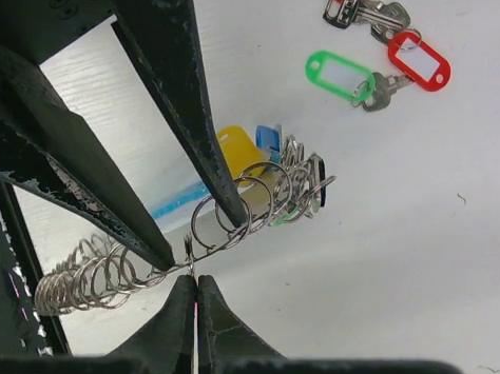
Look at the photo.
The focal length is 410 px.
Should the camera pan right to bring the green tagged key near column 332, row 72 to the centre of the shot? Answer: yes
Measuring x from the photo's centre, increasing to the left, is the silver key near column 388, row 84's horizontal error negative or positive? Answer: negative
